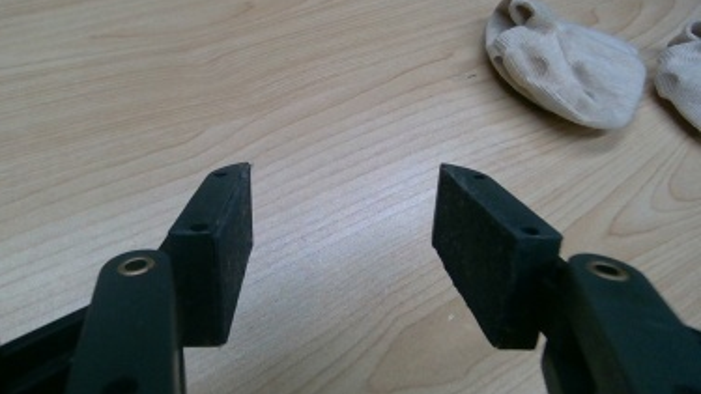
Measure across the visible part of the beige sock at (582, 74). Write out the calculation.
Physical size: about 9.2 cm
Endpoints: (486, 27), (638, 101)
Size in the image = sqrt((638 - 486)^2 + (101 - 27)^2) = 169 px
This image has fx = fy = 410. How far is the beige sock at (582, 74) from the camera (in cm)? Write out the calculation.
Depth = focal length * physical size / size in the image = 410 * 9.2 / 169 = 22.3 cm
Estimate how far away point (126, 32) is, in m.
0.238
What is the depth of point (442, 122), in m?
0.213
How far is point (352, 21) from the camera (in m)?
0.262
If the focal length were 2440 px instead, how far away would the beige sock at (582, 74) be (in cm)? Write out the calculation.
Depth = focal length * physical size / size in the image = 2440 * 9.2 / 169 = 132.8 cm
